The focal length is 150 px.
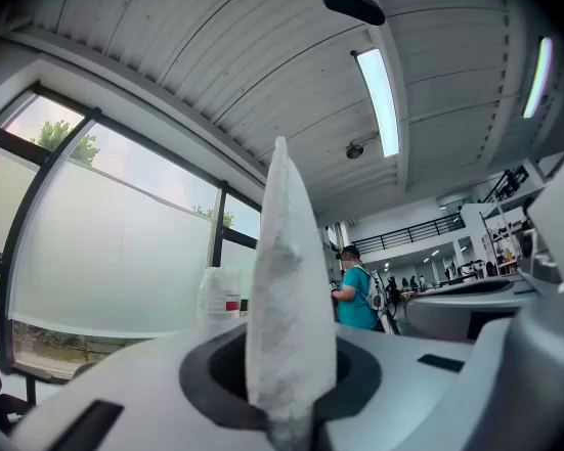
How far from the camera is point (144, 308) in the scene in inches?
34.03

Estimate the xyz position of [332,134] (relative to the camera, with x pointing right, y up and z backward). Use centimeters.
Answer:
(61.5, 111.1, -172.1)

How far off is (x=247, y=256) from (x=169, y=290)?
109.1cm

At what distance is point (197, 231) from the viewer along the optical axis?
149.0 centimetres

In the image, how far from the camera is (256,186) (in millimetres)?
2089

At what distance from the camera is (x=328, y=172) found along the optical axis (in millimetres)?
2293

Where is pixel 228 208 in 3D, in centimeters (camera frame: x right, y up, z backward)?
(-71.1, 24.1, -200.0)

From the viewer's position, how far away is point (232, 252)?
184.0 cm

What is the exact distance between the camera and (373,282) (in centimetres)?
134.6

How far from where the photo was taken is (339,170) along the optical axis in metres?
2.25

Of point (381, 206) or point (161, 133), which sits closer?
point (161, 133)

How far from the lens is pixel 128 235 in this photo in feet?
3.04

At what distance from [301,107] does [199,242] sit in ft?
5.86

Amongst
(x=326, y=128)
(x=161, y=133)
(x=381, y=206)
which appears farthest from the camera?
(x=381, y=206)

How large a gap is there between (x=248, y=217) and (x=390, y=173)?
2438mm

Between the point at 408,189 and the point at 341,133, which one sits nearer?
the point at 341,133

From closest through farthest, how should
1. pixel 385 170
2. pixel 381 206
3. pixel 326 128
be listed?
pixel 326 128, pixel 385 170, pixel 381 206

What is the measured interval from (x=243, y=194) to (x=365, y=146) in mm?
1842

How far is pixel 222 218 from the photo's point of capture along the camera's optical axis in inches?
68.19

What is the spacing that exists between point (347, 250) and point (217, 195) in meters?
1.70

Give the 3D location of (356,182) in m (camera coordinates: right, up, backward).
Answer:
(1.274, 0.743, -2.494)

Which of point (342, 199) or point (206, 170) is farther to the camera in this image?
point (342, 199)

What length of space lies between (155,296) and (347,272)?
70.89 inches
